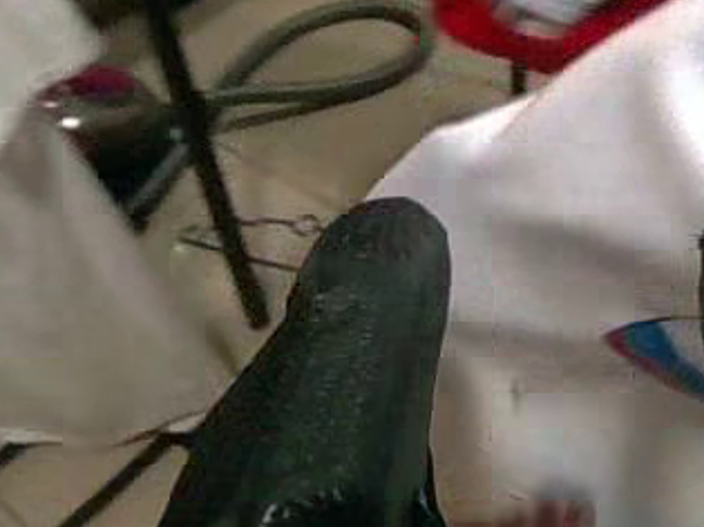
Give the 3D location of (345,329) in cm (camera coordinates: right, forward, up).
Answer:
(0.0, 7.2, -0.5)

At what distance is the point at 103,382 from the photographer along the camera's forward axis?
1026 mm

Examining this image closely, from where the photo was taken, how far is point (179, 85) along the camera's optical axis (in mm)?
900

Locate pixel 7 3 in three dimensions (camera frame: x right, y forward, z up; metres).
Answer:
(-0.236, 0.661, 0.182)

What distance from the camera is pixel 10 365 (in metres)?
1.005

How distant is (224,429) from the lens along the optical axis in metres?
0.070

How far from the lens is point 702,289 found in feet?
0.312

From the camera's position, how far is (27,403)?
1.055 m

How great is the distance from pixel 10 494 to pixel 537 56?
90.1cm

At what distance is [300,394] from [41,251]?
857 millimetres

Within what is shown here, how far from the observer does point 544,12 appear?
379 millimetres

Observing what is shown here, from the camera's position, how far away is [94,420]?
3.546 feet

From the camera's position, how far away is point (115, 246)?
883mm

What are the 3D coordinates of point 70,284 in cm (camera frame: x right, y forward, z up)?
(-25.9, 91.2, -1.7)
